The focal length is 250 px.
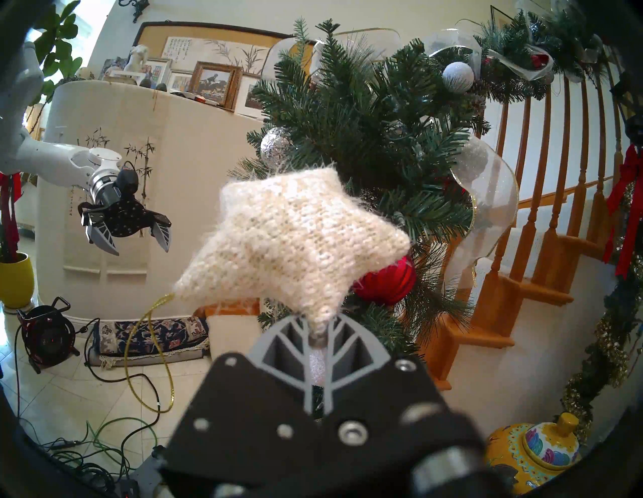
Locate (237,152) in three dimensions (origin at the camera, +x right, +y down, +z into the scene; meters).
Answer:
(-0.503, -0.596, 1.499)

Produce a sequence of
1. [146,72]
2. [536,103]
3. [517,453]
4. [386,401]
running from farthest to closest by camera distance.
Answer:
[146,72] → [536,103] → [517,453] → [386,401]

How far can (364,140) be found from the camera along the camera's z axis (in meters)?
0.299

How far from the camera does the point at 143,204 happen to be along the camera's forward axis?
1.298 metres

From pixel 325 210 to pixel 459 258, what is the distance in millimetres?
197

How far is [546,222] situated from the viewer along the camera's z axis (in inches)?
28.31

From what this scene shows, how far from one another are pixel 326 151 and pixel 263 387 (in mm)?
258

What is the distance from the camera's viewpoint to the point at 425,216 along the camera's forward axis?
0.251 meters

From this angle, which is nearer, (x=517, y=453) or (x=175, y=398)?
(x=517, y=453)

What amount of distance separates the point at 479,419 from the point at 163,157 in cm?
193.1

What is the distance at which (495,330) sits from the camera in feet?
2.472

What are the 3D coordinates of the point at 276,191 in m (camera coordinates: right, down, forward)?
(-0.022, -0.029, 0.128)

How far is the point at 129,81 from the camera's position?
1187 millimetres

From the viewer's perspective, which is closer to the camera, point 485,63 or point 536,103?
point 485,63

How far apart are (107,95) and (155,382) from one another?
5.100 feet

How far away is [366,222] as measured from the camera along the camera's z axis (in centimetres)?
12.6

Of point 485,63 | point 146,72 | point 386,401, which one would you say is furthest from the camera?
point 146,72

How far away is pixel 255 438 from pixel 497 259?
937 mm

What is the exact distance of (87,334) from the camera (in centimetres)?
115.4

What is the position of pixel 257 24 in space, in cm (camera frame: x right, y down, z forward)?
(-43.9, -162.3, 153.4)

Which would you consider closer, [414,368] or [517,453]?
[414,368]

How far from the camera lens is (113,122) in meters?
1.105

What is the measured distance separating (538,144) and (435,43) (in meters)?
0.654
